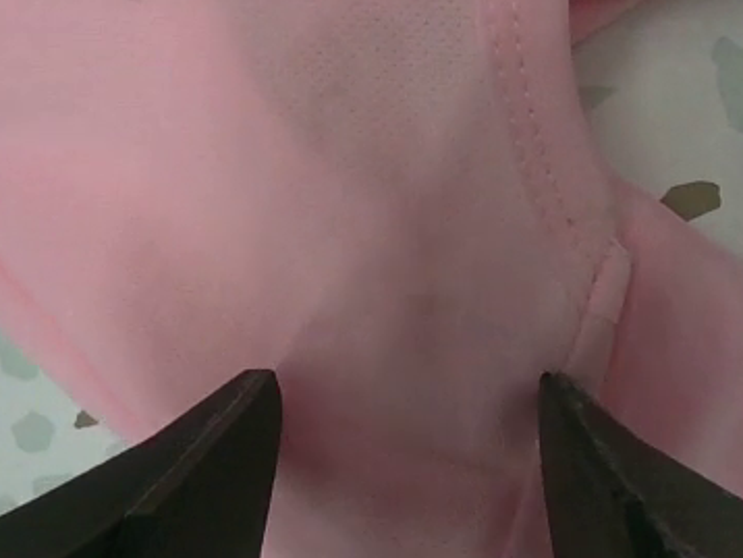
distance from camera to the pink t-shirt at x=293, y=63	13.1 centimetres
